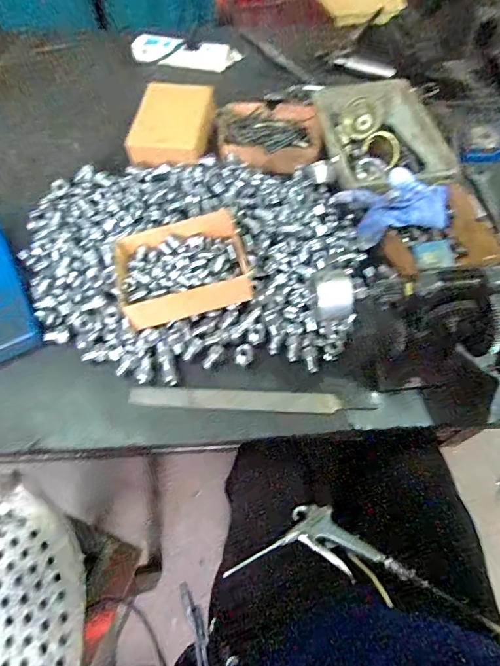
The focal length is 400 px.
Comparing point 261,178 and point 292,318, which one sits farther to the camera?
point 261,178

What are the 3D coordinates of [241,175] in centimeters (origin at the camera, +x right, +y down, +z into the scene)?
(-1.3, -25.5, 64.1)

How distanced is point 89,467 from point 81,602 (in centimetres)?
53.5

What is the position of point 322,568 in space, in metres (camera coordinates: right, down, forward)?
(0.095, 0.306, 0.514)

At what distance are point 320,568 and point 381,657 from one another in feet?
0.35

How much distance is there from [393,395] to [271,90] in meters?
0.70

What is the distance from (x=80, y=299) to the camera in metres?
0.54

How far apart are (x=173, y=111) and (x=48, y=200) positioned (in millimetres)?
258

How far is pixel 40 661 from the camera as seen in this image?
408 mm

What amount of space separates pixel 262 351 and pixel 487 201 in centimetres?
47.1

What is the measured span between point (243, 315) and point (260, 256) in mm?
94

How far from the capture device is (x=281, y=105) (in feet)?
2.41

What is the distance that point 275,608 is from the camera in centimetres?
48.9

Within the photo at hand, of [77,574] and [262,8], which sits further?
[262,8]

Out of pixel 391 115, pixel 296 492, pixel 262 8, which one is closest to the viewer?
pixel 296 492

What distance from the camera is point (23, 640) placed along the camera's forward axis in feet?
1.38

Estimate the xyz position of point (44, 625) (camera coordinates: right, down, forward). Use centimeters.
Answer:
(-22.0, 31.4, 42.4)

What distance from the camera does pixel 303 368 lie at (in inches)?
20.08

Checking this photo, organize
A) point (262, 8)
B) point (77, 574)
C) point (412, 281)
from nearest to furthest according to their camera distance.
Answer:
1. point (412, 281)
2. point (77, 574)
3. point (262, 8)

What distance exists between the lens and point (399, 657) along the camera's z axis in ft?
1.45

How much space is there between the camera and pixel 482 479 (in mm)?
1049

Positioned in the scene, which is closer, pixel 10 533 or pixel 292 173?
pixel 10 533

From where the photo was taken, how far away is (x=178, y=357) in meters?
0.51
